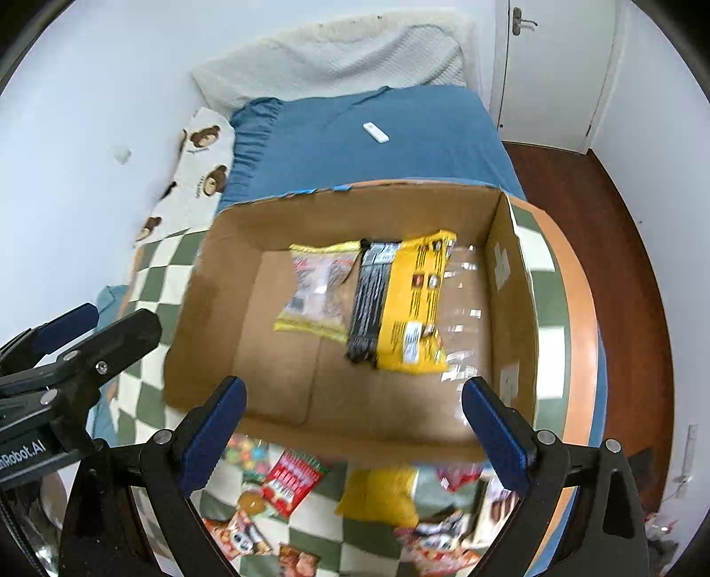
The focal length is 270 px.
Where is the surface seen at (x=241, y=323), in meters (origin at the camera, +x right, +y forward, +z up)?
(-0.145, 0.345, -0.031)

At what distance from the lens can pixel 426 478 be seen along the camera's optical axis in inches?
9.35

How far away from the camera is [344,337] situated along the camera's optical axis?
30.6cm

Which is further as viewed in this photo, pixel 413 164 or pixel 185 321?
pixel 413 164

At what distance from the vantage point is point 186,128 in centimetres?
100.2

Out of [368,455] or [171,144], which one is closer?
[368,455]

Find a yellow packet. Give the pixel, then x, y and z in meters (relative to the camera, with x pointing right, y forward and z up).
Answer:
(381,493), at (0.029, 0.205, -0.177)

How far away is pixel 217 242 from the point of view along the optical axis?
30.7 centimetres

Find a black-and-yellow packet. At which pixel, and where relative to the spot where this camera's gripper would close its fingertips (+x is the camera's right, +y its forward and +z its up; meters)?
(399,306), offset (0.048, 0.142, 0.030)

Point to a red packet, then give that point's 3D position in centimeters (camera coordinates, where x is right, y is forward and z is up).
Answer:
(292, 484), at (-7.0, 27.5, -22.4)

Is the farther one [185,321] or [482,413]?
[185,321]

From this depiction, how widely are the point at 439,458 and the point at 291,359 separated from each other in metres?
0.199

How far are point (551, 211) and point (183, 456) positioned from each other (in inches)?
66.12

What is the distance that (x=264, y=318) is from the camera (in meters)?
0.343

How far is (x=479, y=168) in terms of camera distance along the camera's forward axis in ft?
2.572

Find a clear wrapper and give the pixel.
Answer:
(466, 310)

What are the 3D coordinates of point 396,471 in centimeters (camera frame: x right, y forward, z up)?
(4.3, 21.2, -15.6)

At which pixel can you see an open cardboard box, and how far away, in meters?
(199, 302), 0.283 meters

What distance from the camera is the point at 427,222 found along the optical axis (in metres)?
0.286

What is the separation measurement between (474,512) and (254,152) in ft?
4.441

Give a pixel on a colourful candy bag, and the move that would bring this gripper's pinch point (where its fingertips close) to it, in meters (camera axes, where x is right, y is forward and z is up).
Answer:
(246, 457), offset (-0.136, 0.170, -0.170)

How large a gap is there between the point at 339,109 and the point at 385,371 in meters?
1.244

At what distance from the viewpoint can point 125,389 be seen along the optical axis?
0.361 metres
